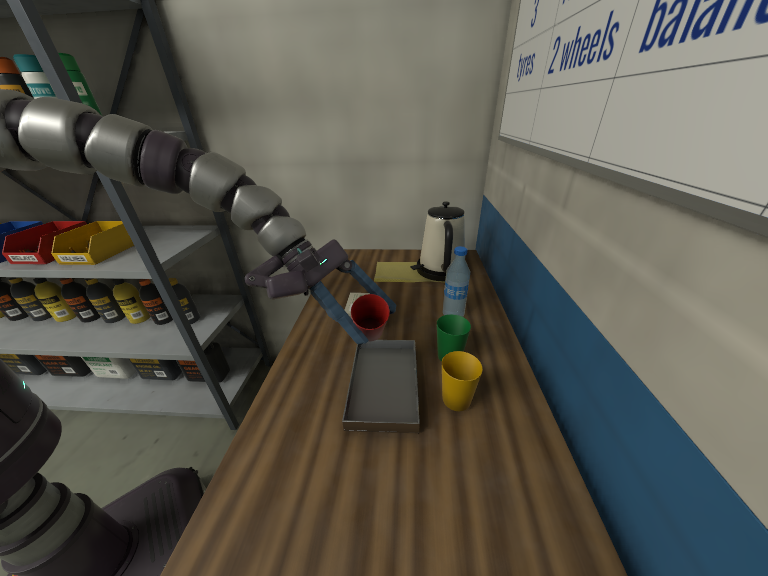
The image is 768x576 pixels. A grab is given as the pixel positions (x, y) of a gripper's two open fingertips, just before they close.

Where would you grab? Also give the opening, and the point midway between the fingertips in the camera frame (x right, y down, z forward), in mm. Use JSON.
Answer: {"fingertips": [[437, 384], [482, 391]], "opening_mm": 81, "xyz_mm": [139, 184, 531]}

